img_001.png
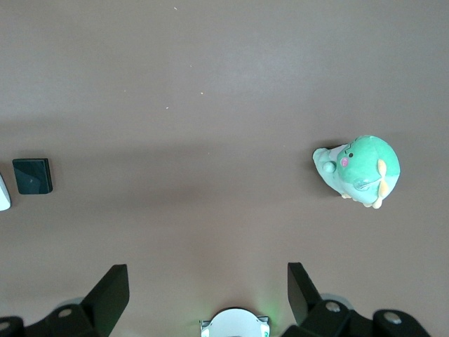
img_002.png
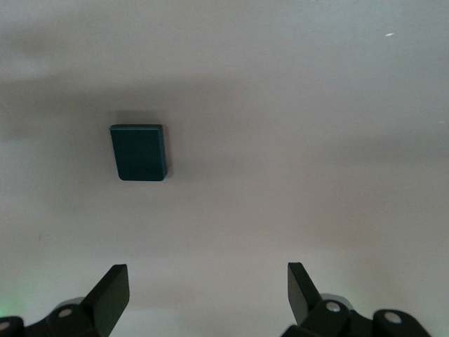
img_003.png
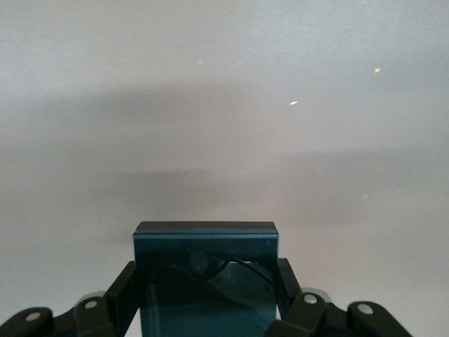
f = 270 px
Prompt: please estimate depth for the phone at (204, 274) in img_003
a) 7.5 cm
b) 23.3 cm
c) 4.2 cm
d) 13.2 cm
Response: d

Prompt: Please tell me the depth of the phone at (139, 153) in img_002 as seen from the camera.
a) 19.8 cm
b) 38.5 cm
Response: b

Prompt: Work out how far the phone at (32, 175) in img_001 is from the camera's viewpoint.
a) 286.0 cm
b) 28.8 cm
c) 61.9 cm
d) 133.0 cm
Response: c

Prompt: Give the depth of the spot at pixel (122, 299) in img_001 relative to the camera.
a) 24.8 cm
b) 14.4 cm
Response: b

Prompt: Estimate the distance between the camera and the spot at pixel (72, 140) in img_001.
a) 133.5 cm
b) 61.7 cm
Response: b

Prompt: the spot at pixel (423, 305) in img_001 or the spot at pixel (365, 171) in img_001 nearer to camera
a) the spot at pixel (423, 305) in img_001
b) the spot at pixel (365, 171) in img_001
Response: b

